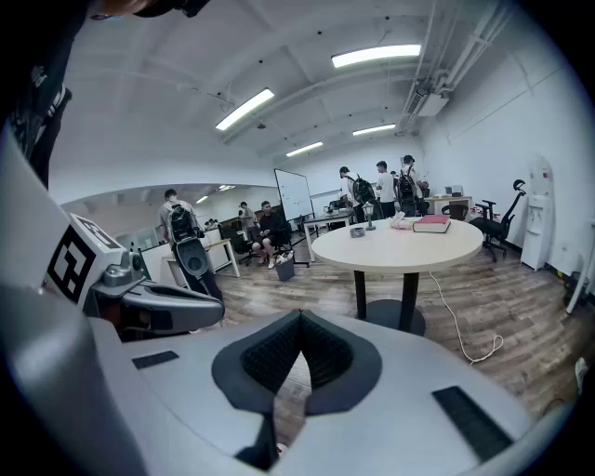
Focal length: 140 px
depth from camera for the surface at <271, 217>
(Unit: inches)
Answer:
About 118.4 in from the camera.
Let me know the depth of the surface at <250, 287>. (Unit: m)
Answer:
2.108 m or so.
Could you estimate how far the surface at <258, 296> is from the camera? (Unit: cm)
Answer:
182.6 cm, roughly.
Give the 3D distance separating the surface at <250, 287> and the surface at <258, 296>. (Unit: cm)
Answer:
Close to 35.8 cm.
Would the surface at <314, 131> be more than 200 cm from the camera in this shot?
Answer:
yes
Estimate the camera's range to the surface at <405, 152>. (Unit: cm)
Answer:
That's 398.4 cm.
